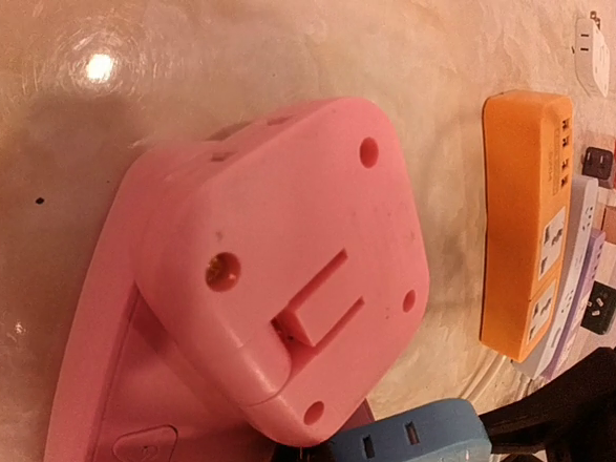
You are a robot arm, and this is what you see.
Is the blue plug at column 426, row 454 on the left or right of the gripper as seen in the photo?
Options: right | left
right
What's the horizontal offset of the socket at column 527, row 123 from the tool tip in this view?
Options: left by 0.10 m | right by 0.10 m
right by 0.10 m
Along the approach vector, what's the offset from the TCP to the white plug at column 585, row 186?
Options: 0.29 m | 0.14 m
0.14 m
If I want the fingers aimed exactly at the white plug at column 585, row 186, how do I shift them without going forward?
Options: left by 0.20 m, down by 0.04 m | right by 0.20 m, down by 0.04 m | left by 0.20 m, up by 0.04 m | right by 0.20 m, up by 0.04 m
right by 0.20 m, up by 0.04 m
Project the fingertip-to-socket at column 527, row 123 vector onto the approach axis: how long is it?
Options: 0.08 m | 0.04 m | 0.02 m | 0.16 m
0.08 m
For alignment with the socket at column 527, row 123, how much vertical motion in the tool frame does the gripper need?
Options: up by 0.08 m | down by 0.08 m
up by 0.08 m
